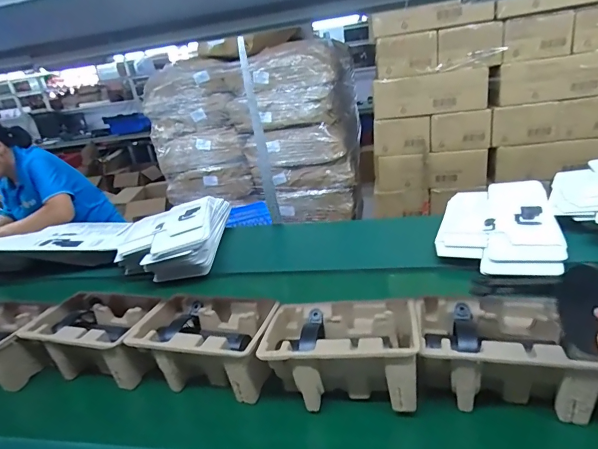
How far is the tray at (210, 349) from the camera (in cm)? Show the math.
Edge pixels: (123, 341), (260, 341)
True size ≈ 23.4 cm
Apparent size = 260 − 123 = 137 px
Focal length ≈ 380 px
Depth = focal length × true size ÷ apparent size = 380 × 23.4 ÷ 137 = 64.9 cm
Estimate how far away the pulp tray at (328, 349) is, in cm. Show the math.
Edge pixels: (256, 351), (418, 351)
True size ≈ 25.2 cm
Apparent size = 418 − 256 = 162 px
Depth = focal length × true size ÷ apparent size = 380 × 25.2 ÷ 162 = 59.1 cm
